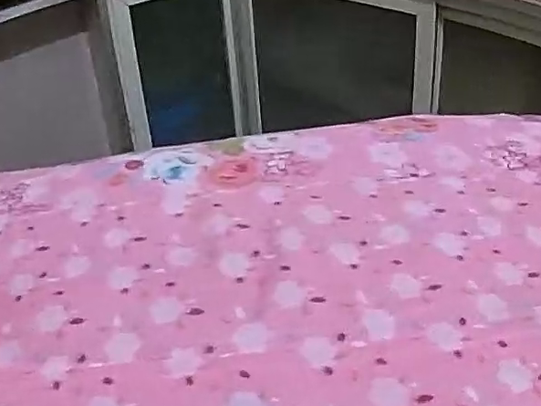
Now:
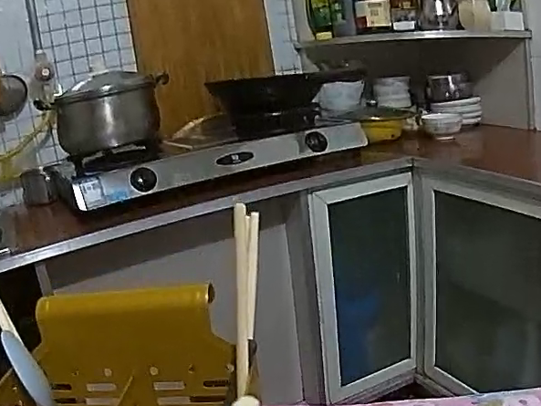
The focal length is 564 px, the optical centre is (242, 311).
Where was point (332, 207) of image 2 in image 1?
[135, 9]
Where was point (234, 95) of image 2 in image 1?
out of view
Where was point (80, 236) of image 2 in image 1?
out of view
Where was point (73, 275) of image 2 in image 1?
out of view
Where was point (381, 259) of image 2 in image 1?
[196, 62]
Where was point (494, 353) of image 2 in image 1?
hidden
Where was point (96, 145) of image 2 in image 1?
out of view
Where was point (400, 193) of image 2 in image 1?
out of view
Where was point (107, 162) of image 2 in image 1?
out of view
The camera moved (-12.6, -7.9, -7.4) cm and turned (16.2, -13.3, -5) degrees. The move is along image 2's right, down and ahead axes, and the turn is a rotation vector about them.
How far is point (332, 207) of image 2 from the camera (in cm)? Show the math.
In image 1: (135, 9)
Lens distortion: too large to triangulate
Estimated depth ≈ 126.2 cm
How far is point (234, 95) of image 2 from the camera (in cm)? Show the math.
In image 1: out of view, so can't triangulate
Estimated depth ≈ 134.0 cm
